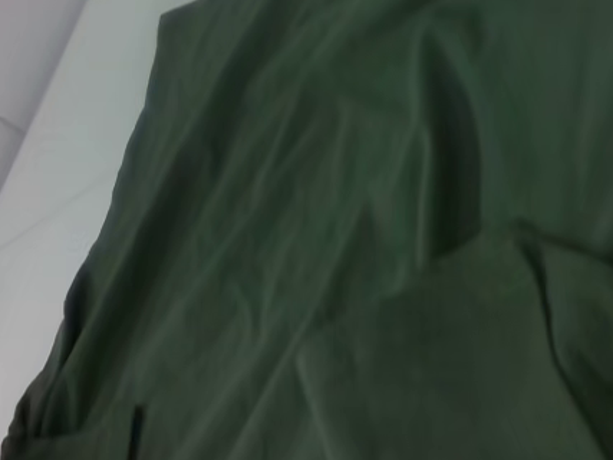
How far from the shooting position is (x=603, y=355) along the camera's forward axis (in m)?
0.233

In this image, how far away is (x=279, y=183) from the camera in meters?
0.455

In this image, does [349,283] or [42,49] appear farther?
[42,49]

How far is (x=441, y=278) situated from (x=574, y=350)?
6.8cm

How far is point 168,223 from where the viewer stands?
0.533 metres

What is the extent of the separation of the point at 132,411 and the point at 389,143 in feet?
0.641

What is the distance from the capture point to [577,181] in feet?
0.916

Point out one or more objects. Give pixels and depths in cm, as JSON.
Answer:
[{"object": "green shirt", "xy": [451, 128], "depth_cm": 34.8}]

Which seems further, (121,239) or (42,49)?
(42,49)

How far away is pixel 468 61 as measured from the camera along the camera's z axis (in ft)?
1.192

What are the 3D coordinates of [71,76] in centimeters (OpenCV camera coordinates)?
(-26.3, -17.2, 99.9)

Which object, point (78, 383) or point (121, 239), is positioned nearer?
point (78, 383)

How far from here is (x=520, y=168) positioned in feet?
1.002

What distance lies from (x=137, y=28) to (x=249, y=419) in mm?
592

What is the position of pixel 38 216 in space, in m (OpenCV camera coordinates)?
(-0.245, -0.013, 0.824)

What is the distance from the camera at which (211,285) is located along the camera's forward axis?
0.461 meters

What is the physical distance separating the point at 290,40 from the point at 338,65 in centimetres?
8.1

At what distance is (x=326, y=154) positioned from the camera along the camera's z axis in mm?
430
